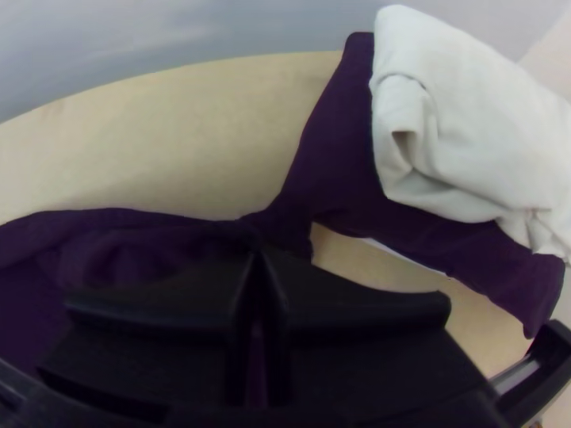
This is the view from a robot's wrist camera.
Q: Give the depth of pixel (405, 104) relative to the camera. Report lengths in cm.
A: The depth is 10.2cm.
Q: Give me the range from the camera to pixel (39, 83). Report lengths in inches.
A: I'd say 11.3in.
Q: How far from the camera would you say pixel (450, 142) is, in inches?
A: Maybe 4.7in.
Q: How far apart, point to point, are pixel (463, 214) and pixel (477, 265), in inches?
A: Close to 2.6in.
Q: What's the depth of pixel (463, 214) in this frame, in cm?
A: 12.3cm.
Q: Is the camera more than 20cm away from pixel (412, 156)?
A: Nope
